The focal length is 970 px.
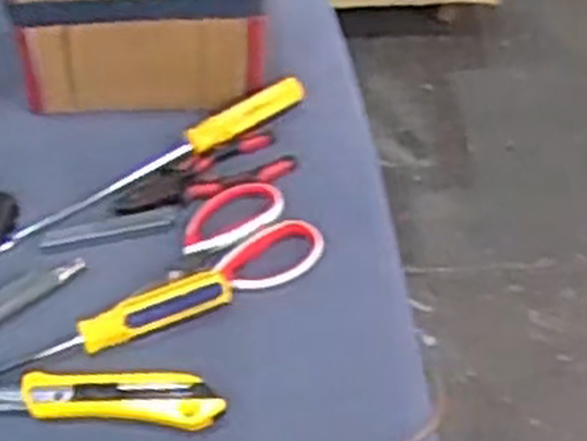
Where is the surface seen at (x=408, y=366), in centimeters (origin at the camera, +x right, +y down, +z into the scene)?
(8.2, 10.5, 70.5)

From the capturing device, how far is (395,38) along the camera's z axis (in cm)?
215.1

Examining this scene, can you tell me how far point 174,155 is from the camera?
829mm

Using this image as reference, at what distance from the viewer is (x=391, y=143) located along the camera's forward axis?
1.973m

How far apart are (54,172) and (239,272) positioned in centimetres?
18.8

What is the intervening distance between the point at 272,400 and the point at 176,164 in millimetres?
241

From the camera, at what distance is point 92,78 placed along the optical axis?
888mm

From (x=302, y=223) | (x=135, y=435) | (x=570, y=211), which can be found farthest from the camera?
(x=570, y=211)

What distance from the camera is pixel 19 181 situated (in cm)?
79.4

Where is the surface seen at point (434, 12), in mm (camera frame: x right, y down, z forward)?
(305, -452, 2147)

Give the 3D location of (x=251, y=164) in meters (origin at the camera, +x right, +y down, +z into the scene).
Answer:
(-0.036, -0.048, 0.830)

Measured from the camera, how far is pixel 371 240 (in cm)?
78.8

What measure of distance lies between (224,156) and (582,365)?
3.212 ft

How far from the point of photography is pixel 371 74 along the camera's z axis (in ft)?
6.900

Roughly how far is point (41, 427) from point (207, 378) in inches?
4.68

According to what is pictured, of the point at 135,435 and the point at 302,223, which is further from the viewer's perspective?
the point at 302,223

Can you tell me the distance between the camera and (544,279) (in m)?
1.751

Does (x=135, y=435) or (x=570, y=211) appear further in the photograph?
(x=570, y=211)

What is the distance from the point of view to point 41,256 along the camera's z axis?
75.5 centimetres

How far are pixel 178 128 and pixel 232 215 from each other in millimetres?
116

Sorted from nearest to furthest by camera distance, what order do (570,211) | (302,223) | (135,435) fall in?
(135,435)
(302,223)
(570,211)

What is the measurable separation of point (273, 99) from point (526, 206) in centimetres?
111.9
